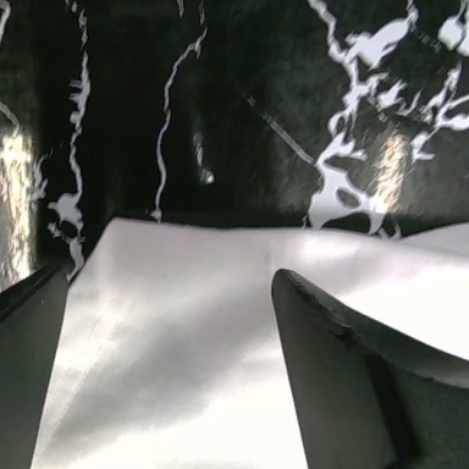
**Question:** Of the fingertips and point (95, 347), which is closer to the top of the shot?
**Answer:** The fingertips.

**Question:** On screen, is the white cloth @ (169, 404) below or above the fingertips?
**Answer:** Below.

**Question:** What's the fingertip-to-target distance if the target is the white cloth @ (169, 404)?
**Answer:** 5.5 centimetres.

